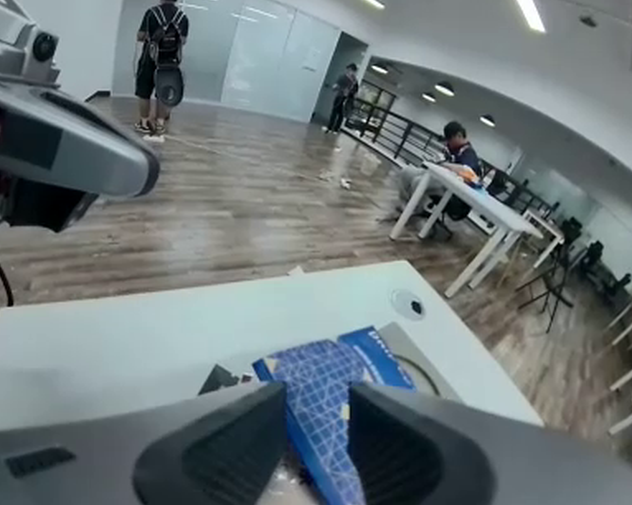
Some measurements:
1. Depth estimate for the spot at (451, 253), please. Use m. Tell me briefly.
Looks like 2.50 meters.
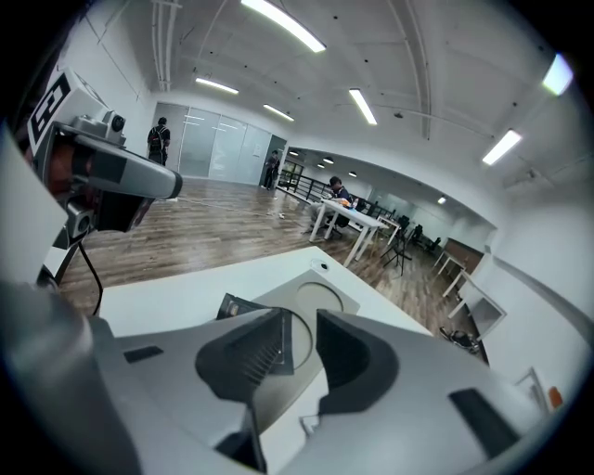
2. Depth estimate for the spot at (380, 192), please. Use m. Tell me briefly.
Looks like 5.09 meters.
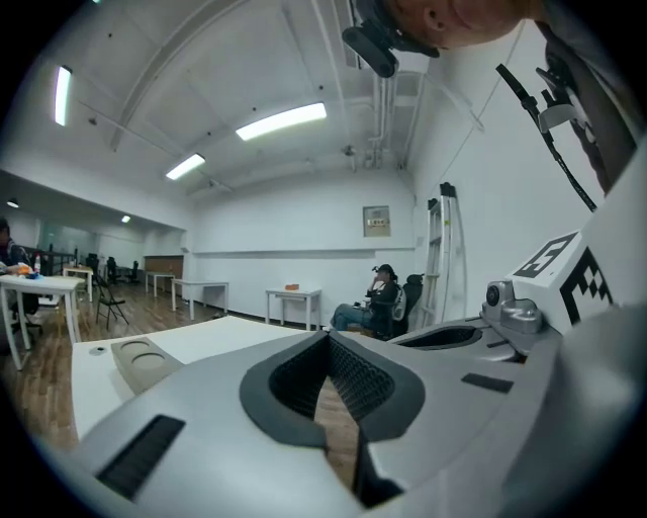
3. Depth estimate for the spot at (282, 156), please. Use m. Tell me briefly.
Looks like 2.59 meters.
